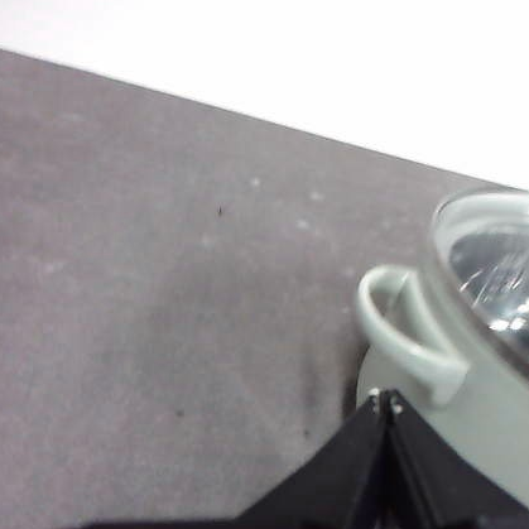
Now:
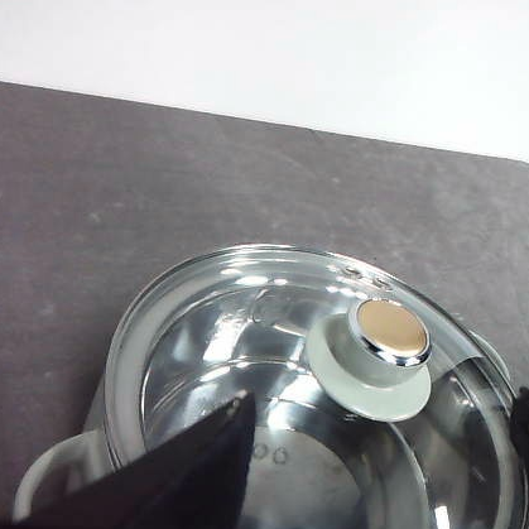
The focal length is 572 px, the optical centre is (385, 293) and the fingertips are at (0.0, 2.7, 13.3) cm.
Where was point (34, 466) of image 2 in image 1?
[367, 278]
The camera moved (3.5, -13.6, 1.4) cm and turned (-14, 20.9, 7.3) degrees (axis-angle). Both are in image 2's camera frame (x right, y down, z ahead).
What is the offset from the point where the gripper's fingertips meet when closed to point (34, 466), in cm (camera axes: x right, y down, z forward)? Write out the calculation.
Same point in image 1: (367, 278)
Lens distortion: small
Corrected for the turn = (367, 278) rotated by (14, -20.9, -7.3) degrees = (128, 143)
Disparity in y = 143 - 466 = -323 px
Pixels from centre = 143 - 293 = -150 px
Depth = (focal length * move down - pixels from centre * move ahead) / disparity = (572 * (-13.6) - (-150) * 1.4) / (-323) = (-7779.2 - (-210)) / (-323) = -7569.2 / (-323) = 23.4 cm
Right of the camera = (x - centre x) * depth / focal length = (34 - 385) * 23.4 / 572 = -14.4 cm
Down from the camera = (y - centre y) * depth / focal length = (466 - 293) * 23.4 / 572 = 7.1 cm
Offset = (right, down, depth) - fingertips = (-14.4, 7.1, 23.4) - (0.0, 2.7, 13.3) = (-14.4, 4.4, 10.1) cm
Between the fingers? no
